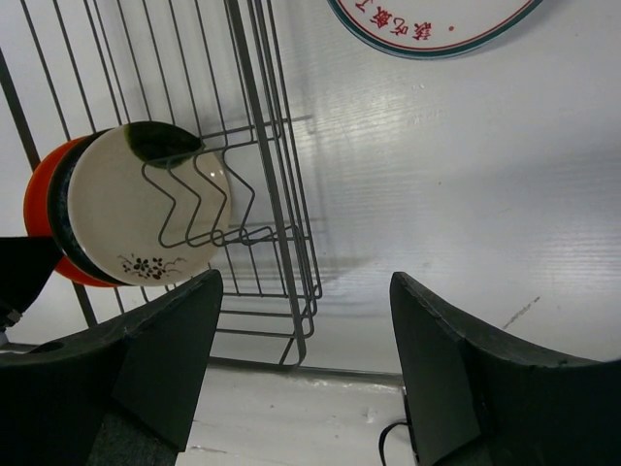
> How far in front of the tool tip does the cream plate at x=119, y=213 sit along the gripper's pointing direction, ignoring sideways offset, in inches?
5.4
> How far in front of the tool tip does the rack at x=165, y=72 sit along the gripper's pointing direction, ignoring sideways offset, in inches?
11.6
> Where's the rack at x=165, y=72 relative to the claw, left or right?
left
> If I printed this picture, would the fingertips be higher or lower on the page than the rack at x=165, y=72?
lower
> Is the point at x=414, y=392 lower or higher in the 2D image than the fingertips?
lower
